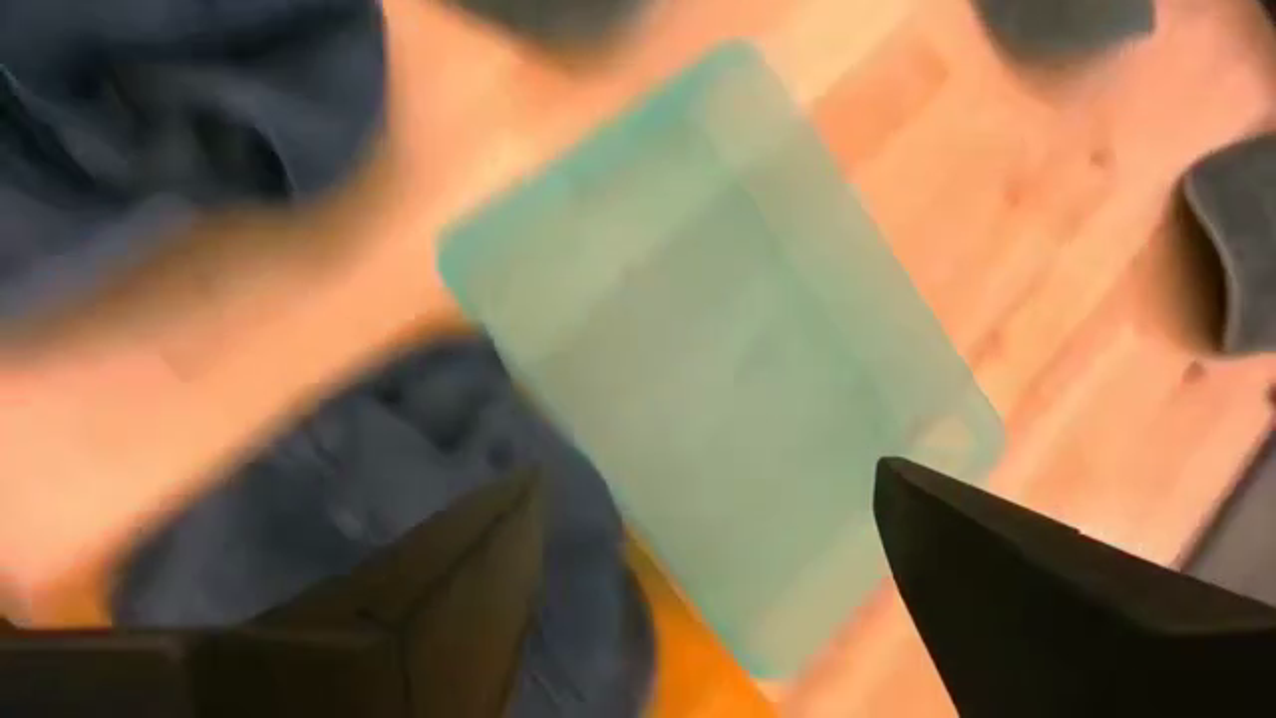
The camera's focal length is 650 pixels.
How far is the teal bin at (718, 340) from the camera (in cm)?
38.2
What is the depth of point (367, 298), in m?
0.32
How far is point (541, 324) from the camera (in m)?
0.34
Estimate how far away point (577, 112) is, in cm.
34.8
